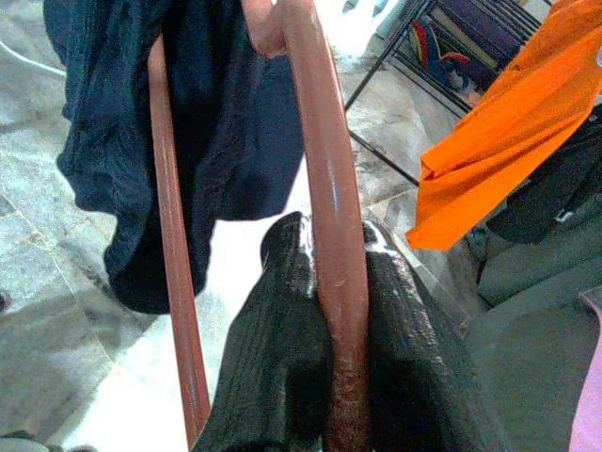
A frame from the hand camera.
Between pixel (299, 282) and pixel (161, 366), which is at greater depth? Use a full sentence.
Ranking pixel (299, 282) and pixel (161, 366) by depth, the farther comes out as pixel (161, 366).
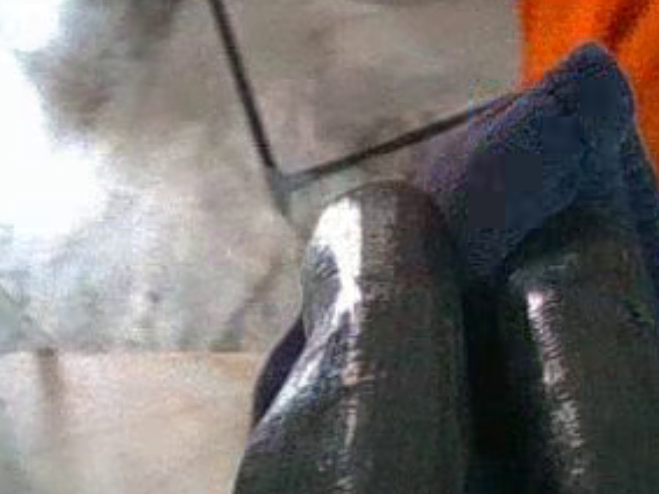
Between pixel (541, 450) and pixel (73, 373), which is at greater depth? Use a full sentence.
Ranking pixel (541, 450) and pixel (73, 373) by depth, the farther comes out as pixel (73, 373).
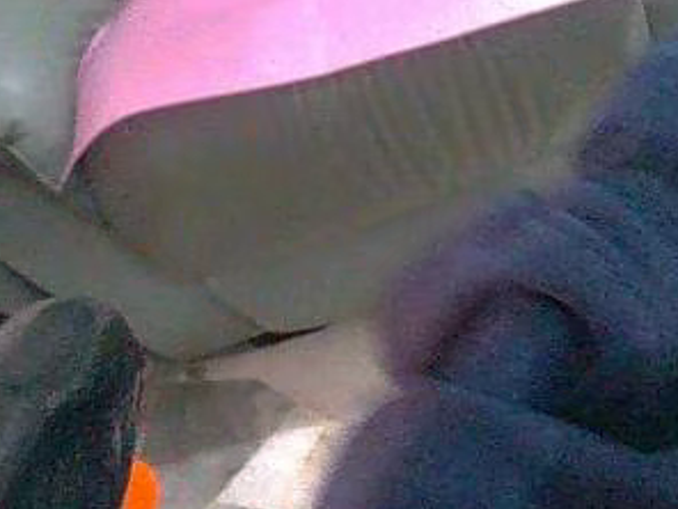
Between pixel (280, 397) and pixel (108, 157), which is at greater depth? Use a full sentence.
Ranking pixel (280, 397) and pixel (108, 157) by depth, the farther comes out as pixel (280, 397).
